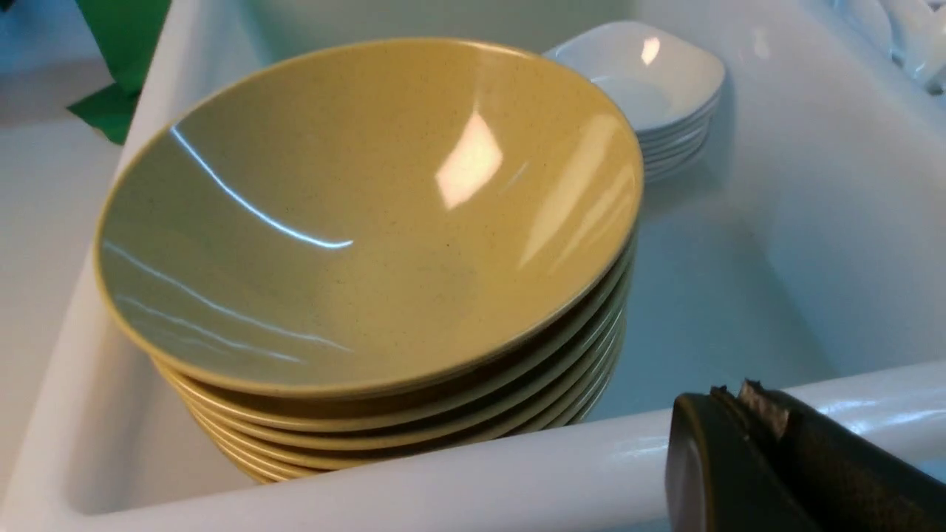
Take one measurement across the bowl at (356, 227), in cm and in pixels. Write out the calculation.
Physical size ≈ 21.4 cm
Edge pixels: (97, 268), (642, 171)
Size in the image = √((642 − 97)² + (268 − 171)²) = 554 px
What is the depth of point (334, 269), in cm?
36.0
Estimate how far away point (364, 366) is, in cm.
31.5
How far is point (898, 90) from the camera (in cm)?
33.5
